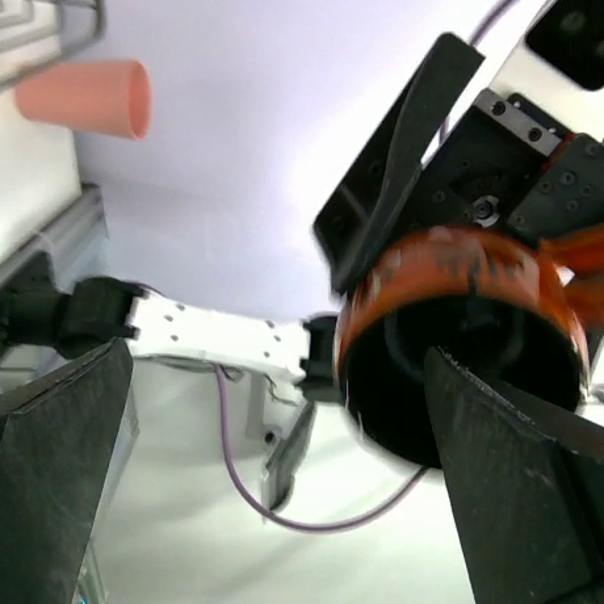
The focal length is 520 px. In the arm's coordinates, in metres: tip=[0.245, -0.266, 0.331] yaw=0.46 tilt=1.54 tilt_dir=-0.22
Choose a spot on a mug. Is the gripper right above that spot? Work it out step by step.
Mug: pixel (483, 296)
Going straight down, the gripper lands at: (275, 353)
Gap right in the image ≈ 0.020 m
Gap up in the image ≈ 0.009 m
Image right, in the arm's axes = (cos(yaw), sin(yaw)) = (cos(0.46), sin(0.46)) = (0.896, 0.444)
Image up, in the arm's axes = (-sin(yaw), cos(yaw)) = (-0.444, 0.896)
Move = gap right × image right + gap up × image up = 0.020 × (0.896, 0.444) + 0.009 × (-0.444, 0.896) = (0.014, 0.017) m
Target = tip + move = (0.245, -0.266) + (0.014, 0.017) = (0.259, -0.249) m
Distance to move = √(0.014² + 0.017²) = 0.022 m
Lined up (within 0.02 m)? 0.022 ≥ 0.02, so no
